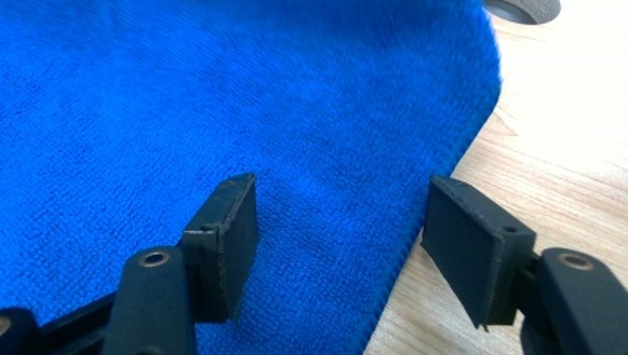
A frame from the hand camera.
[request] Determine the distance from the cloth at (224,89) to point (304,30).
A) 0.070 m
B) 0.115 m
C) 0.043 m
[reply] C) 0.043 m
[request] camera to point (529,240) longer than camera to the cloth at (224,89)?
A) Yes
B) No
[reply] B) No
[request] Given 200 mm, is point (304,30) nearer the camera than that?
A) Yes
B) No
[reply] A) Yes
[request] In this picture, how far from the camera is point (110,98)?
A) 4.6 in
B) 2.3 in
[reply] A) 4.6 in
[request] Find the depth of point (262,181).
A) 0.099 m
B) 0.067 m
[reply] A) 0.099 m
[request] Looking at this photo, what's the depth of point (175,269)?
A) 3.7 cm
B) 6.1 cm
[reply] B) 6.1 cm
